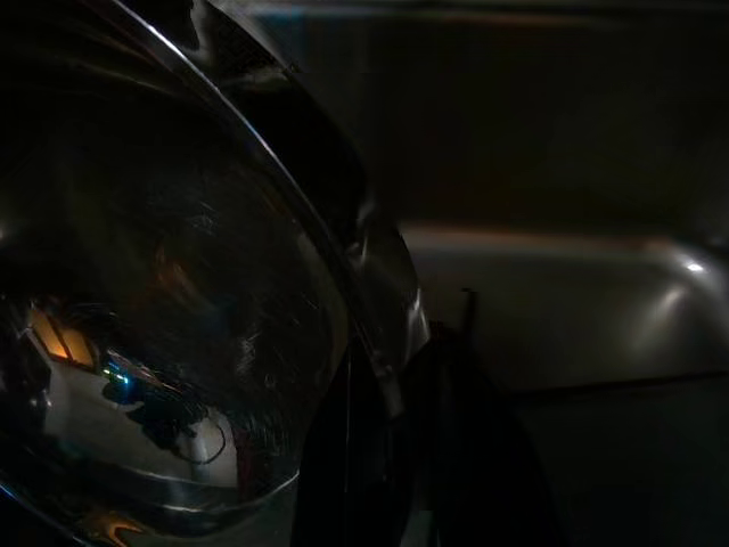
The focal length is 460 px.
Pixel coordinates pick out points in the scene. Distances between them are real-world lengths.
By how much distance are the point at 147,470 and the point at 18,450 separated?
0.043 m

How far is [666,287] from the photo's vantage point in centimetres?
36.6

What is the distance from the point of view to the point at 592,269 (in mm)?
377

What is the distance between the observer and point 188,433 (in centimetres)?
14.8

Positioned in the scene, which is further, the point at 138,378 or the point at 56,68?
the point at 138,378

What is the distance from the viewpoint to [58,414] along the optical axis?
155 millimetres

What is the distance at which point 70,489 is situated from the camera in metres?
0.158

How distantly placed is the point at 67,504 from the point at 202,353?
0.271 feet

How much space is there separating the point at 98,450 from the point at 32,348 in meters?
0.041

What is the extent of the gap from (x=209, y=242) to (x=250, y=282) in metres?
0.014

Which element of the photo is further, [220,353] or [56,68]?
[220,353]

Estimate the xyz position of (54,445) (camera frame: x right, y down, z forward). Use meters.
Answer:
(-0.106, 0.062, 0.157)

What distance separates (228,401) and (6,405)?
7.8cm

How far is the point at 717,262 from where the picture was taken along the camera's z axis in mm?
352

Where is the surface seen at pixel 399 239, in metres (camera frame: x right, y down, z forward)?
(0.006, -0.005, 0.084)

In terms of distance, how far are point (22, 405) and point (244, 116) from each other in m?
0.149

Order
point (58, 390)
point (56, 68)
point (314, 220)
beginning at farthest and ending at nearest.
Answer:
point (58, 390)
point (56, 68)
point (314, 220)

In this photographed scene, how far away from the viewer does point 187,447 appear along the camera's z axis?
0.492 feet

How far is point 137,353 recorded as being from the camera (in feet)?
0.466

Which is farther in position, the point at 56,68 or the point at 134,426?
the point at 134,426

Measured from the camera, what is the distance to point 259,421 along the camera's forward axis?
5.10 inches

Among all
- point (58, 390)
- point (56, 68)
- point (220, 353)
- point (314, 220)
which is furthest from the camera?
point (58, 390)

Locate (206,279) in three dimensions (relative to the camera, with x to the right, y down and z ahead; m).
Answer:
(-0.040, 0.004, 0.118)
